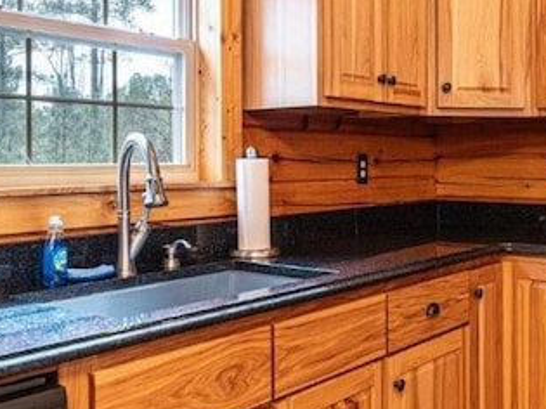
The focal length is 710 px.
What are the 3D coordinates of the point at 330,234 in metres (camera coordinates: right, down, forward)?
(0.21, 0.11, 2.62)

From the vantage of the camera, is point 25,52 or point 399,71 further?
point 399,71

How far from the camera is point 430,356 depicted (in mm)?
2116

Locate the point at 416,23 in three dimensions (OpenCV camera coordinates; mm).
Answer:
(524, -660, 2520)

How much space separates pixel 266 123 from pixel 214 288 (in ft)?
2.03

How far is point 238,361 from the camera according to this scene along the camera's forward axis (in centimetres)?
152

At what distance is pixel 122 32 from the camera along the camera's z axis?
6.93ft

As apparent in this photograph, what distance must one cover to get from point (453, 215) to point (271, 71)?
132 cm

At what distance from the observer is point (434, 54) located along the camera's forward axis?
2598 millimetres

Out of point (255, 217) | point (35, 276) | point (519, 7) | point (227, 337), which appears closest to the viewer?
point (227, 337)

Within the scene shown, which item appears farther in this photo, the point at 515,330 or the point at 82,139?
the point at 515,330

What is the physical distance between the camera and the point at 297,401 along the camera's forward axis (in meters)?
1.66

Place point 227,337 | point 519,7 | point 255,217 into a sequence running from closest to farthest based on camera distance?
point 227,337 < point 255,217 < point 519,7

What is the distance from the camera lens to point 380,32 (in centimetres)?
235

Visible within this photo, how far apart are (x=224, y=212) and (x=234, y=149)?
8.1 inches

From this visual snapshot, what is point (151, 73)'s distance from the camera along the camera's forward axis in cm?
223

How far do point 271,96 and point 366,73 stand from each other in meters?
0.33

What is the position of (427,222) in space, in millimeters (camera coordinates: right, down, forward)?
(690, 81, 3135)

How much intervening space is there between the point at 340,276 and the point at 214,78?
824 mm

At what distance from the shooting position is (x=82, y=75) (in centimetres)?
205

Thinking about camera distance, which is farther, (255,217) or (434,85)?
(434,85)

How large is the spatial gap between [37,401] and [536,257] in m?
1.74

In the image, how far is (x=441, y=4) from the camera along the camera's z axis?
259 centimetres
